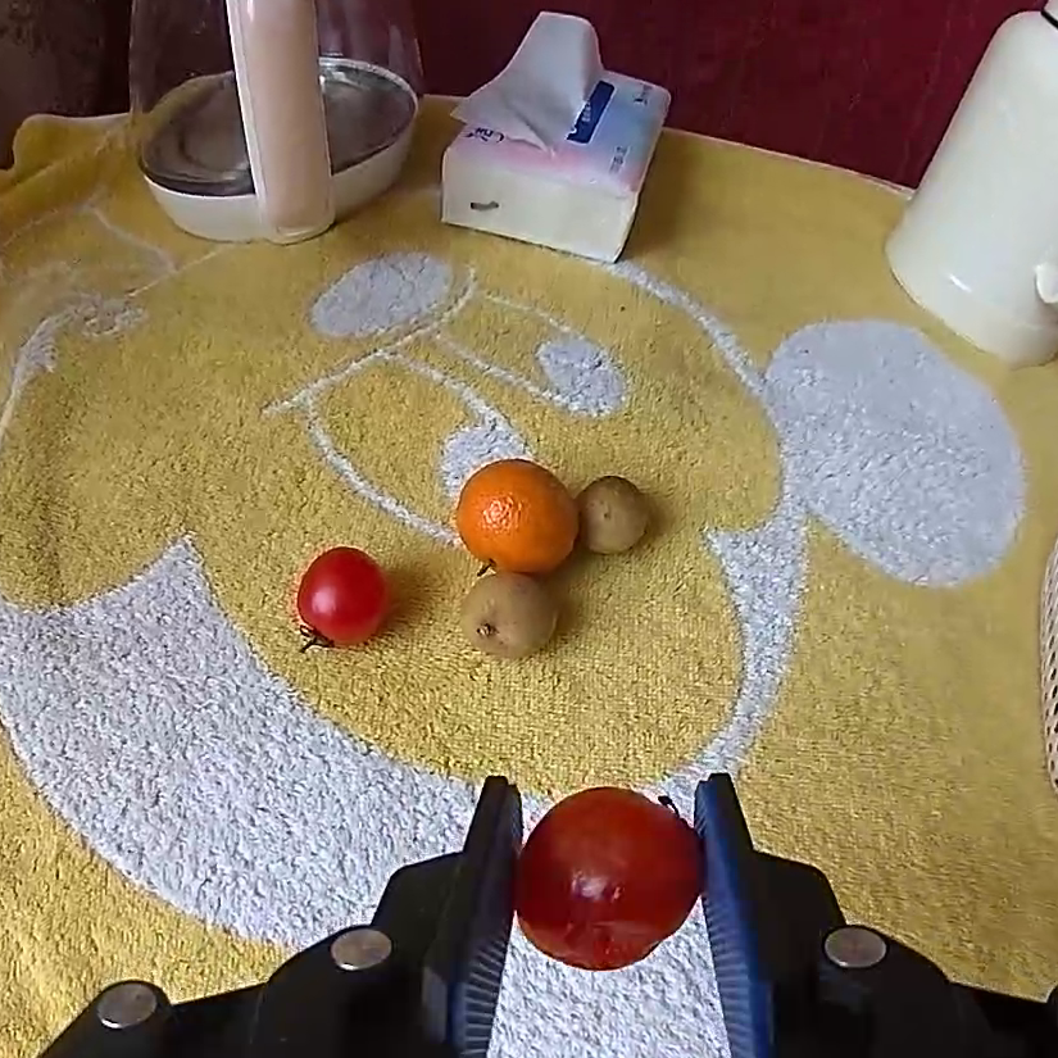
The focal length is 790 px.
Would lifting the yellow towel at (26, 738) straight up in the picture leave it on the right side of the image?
no

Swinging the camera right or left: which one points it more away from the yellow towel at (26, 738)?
right

